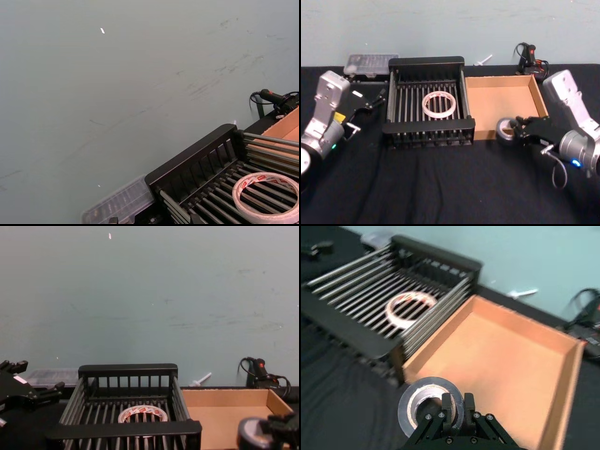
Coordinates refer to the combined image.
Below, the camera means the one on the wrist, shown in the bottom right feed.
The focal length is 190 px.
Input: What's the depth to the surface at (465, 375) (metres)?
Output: The depth is 0.289 m.
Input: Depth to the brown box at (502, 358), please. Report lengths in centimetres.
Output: The depth is 31.5 cm.
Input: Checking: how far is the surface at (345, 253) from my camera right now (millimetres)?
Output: About 537 mm.
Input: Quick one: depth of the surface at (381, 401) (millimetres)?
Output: It's roughly 254 mm from the lens.
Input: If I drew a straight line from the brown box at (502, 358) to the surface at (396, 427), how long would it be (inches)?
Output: Best guess: 7.5 in.
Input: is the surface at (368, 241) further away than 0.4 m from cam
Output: Yes.
